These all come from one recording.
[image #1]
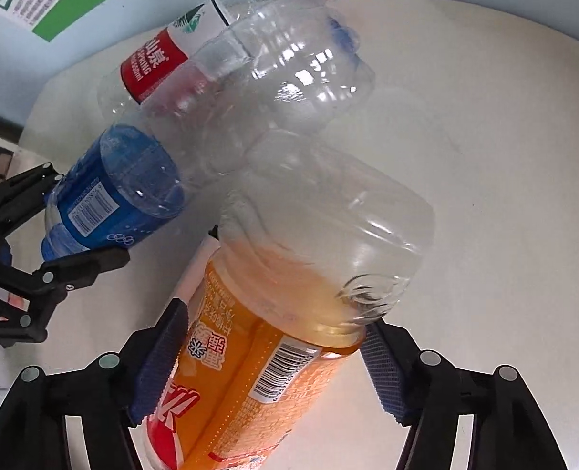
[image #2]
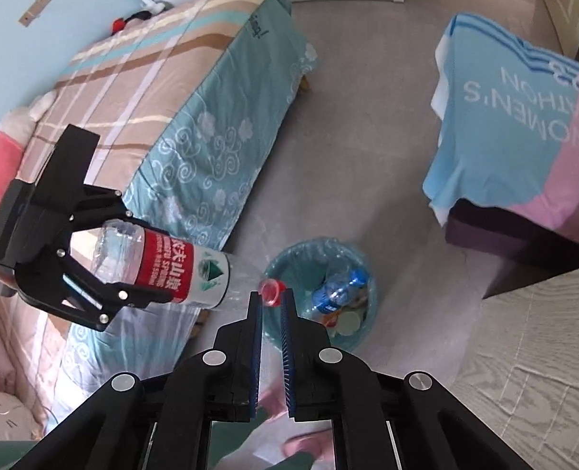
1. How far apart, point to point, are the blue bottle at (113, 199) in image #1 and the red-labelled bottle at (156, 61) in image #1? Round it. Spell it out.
eleven centimetres
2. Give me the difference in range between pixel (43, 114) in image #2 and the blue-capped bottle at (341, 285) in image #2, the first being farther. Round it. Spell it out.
fifty centimetres
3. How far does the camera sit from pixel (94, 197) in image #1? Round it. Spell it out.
twelve centimetres
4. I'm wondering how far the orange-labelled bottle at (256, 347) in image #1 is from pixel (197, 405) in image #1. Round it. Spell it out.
four centimetres
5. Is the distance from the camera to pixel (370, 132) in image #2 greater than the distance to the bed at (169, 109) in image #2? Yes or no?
yes
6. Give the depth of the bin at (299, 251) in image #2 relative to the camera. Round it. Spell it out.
fifty-nine centimetres
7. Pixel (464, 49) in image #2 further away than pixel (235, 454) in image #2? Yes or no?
no
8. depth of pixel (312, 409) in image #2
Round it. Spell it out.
seven centimetres
